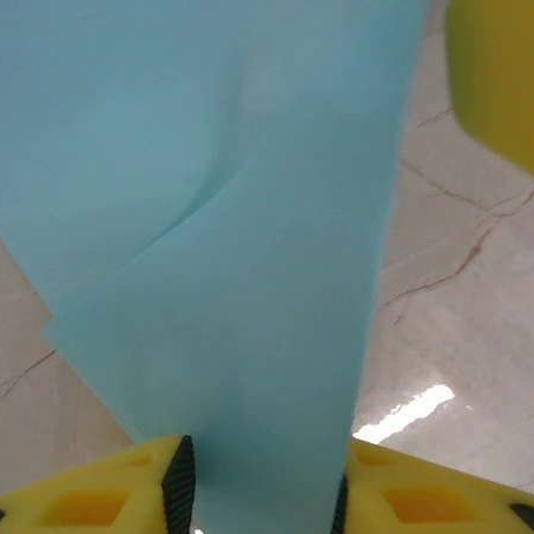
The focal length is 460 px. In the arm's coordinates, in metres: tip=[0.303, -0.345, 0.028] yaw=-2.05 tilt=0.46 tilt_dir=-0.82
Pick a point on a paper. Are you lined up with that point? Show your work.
Paper: at (222, 236)
Going straight down, the gripper lands at: (249, 449)
Gap right in the image ≈ -0.005 m
Gap up in the image ≈ 0.045 m
Image right, in the arm's axes = (cos(yaw), sin(yaw)) = (cos(-2.05), sin(-2.05)) = (-0.461, -0.887)
Image up, in the arm's axes = (-sin(yaw), cos(yaw)) = (0.887, -0.461)
Move = gap right × image right + gap up × image up = -0.005 × (-0.461, -0.887) + 0.045 × (0.887, -0.461) = (0.042, -0.016) m
Goal = tip + move = (0.303, -0.345) + (0.042, -0.016) = (0.345, -0.361) m
Distance to move = √(0.042² + (-0.016)²) = 0.045 m
Lined up (within 0.02 m)? 0.045 ≥ 0.02, so no
